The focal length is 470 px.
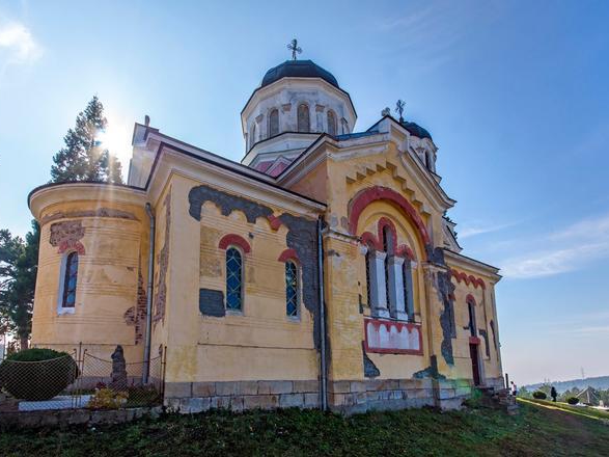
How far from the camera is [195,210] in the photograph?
11948mm

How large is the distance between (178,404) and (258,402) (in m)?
2.19

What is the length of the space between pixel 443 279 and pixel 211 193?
10308 mm

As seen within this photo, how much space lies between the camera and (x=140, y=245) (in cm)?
1404

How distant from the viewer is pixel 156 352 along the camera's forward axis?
1182 centimetres

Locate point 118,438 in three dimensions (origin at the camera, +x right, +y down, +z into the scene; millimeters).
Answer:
(-3442, 3896, 8832)

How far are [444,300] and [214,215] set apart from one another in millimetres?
9950

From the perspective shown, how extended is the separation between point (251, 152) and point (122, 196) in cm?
961

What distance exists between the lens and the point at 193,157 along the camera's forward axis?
1187 cm

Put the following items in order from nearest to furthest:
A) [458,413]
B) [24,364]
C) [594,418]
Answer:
[24,364] → [458,413] → [594,418]

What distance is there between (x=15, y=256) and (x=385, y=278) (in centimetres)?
2234

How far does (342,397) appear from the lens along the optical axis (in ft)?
43.2

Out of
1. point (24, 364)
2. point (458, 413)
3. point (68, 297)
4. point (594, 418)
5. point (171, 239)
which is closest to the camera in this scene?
point (24, 364)

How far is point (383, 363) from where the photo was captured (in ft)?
48.8

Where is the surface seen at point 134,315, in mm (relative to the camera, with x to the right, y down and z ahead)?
(-4810, 2449, 13467)

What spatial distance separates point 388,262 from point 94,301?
953 centimetres

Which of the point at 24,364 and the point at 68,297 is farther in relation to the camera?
the point at 68,297

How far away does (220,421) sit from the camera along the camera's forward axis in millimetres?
10227

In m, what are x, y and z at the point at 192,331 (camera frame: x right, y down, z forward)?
(-2.60, 2.39, 11.03)

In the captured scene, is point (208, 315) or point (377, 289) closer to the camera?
point (208, 315)

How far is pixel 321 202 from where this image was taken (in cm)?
1471

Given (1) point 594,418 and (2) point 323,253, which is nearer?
(2) point 323,253

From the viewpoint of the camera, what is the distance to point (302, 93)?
22.9m
